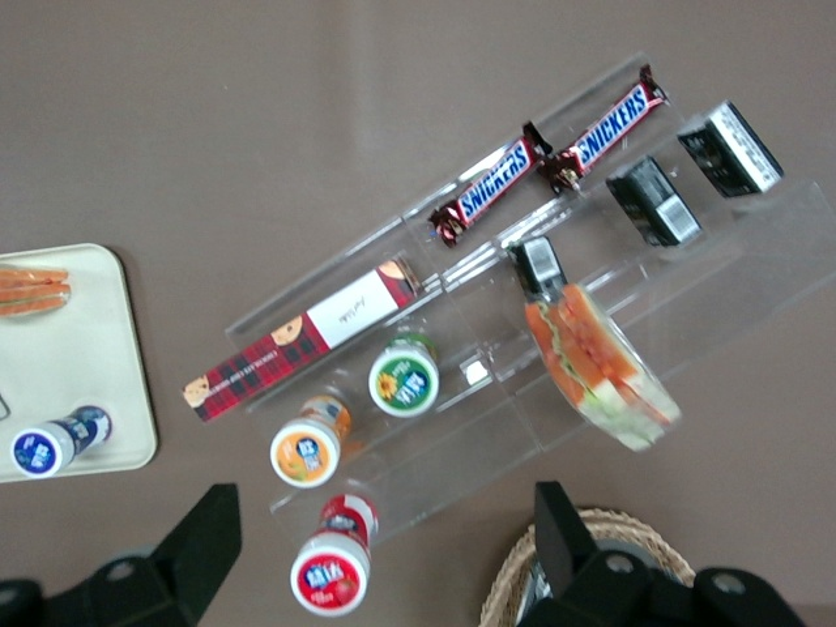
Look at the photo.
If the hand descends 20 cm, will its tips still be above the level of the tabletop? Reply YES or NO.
YES
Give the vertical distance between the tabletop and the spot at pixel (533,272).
14.4 cm
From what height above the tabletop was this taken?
55.8 cm
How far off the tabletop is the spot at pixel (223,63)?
0.0 cm
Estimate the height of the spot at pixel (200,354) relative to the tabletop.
0.0 cm
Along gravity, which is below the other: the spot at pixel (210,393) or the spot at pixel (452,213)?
the spot at pixel (452,213)
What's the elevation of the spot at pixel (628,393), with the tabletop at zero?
24.1 cm
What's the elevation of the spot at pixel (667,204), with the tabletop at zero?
14.3 cm
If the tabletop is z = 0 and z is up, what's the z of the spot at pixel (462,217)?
4.8 cm
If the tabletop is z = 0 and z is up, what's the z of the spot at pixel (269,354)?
11.0 cm
